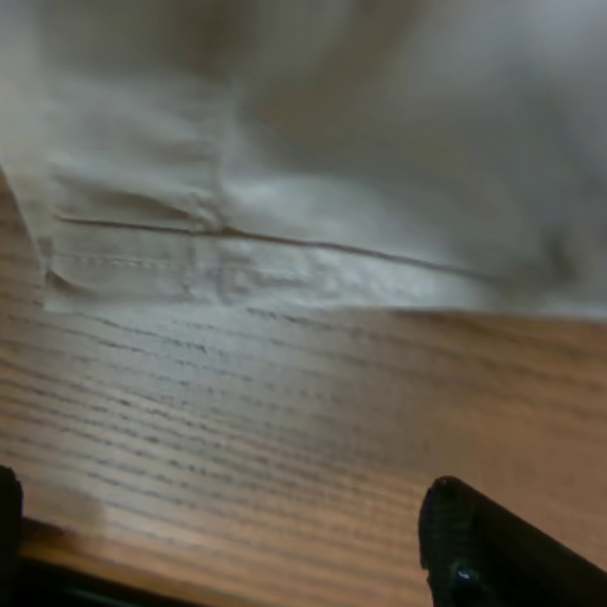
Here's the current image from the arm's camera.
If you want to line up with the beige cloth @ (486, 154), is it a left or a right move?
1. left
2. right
2.
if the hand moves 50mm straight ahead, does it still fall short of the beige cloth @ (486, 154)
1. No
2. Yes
1.
